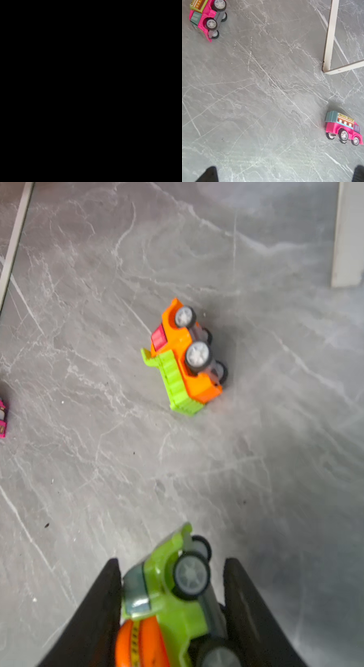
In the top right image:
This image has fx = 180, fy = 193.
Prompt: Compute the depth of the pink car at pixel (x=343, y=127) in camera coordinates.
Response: 23.2 centimetres

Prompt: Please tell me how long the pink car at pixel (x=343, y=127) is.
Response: 4.9 centimetres

